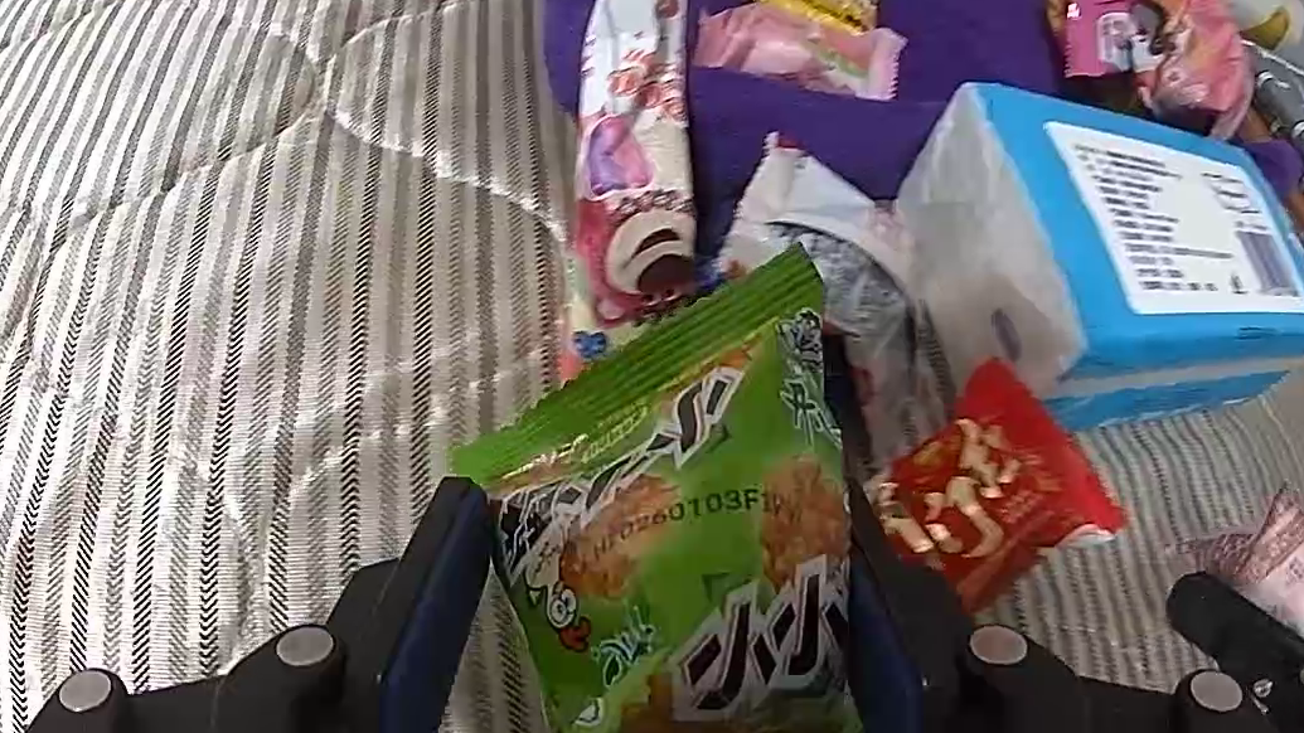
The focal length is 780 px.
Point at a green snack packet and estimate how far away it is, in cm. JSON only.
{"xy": [682, 547], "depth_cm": 8.5}
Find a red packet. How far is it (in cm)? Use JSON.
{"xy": [997, 496], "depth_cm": 15.8}
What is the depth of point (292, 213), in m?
0.194
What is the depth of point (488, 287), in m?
0.197
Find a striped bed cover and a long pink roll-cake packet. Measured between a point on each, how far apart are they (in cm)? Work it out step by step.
Striped bed cover: at (134, 244), depth ≈ 17.7 cm
Long pink roll-cake packet: at (638, 119), depth ≈ 18.0 cm
Offset in the image plane ≈ 14.0 cm
Depth offset = 18.0 − 17.7 = 0.3 cm
Distance = √(offset in the image plane² + depth offset²) = √(14.0² + 0.3²) = 14.0 cm
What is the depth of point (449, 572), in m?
0.093
